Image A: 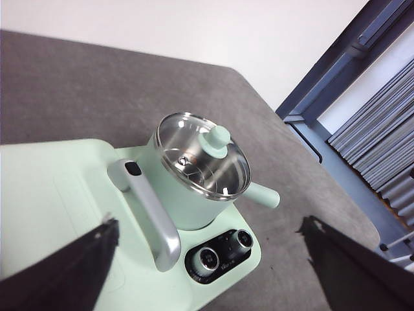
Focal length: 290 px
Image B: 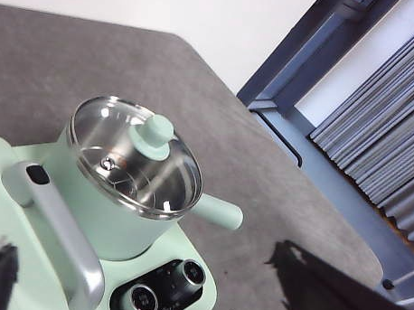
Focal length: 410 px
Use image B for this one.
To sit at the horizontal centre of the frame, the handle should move right.
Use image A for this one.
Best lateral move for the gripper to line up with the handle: left.
